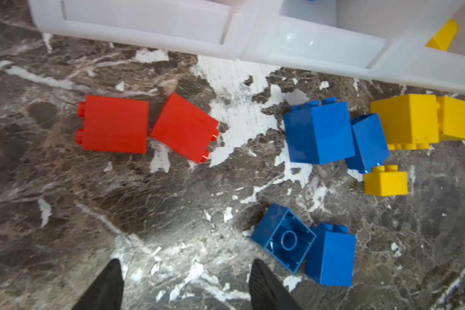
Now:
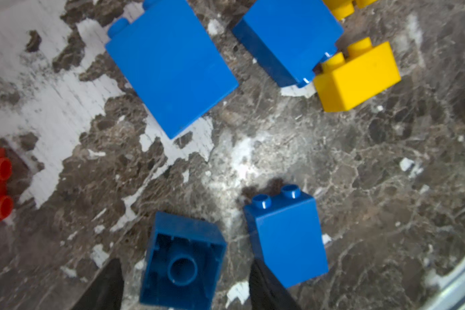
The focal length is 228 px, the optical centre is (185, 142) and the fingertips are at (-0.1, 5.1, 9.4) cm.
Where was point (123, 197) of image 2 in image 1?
[254, 186]
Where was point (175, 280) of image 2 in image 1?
[283, 245]
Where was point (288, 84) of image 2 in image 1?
[353, 168]
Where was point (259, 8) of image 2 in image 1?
[359, 126]
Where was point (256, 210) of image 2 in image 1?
[324, 228]
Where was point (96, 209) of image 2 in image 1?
[238, 185]
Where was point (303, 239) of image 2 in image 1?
[343, 259]
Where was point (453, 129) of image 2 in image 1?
[419, 238]
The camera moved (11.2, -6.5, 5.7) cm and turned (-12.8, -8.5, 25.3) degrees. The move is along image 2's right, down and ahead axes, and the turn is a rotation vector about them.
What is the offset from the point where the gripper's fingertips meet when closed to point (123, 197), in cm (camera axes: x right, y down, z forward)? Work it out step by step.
In image 1: (254, 186)
Lens distortion: small
Without the rotation = (254, 186) rotated by (12.8, 8.5, -25.3) degrees = (294, 94)
Shift in x = 294 - 123 = 171 px
Pixels from centre = 294 - 185 = 109 px
Depth = (focal length * move right - pixels from centre * move ahead) / shift = (228 * 11.2 - 109 * 5.7) / 171 = (2553.6 - 621.3) / 171 = 1932.3 / 171 = 11.3 cm
Right of the camera = (x - centre x) * depth / focal length = (123 - 185) * 11.3 / 228 = -3.1 cm
Down from the camera = (y - centre y) * depth / focal length = (197 - 142) * 11.3 / 228 = 2.7 cm
Offset = (right, down, depth) - fingertips = (-3.1, 2.7, 11.3) - (-0.1, 5.1, 9.4) = (-3.0, -2.4, 1.9) cm
Between the fingers? no
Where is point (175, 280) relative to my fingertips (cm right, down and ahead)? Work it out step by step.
In image 1: (283, 245)
Lens distortion: small
Without the rotation = (283, 245) rotated by (12.8, 8.5, -25.3) degrees = (345, 137)
Shift in x = 345 - 175 = 170 px
Pixels from centre = 345 - 185 = 160 px
Depth = (focal length * move right - pixels from centre * move ahead) / shift = (228 * 11.2 - 160 * 5.7) / 170 = (2553.6 - 912) / 170 = 1641.6 / 170 = 9.7 cm
Right of the camera: about -0.4 cm
Down from the camera: about 5.5 cm
Offset = (right, down, depth) - fingertips = (-0.4, 5.5, 9.7) - (-0.1, 5.1, 9.4) = (-0.3, 0.4, 0.3) cm
Between the fingers? yes
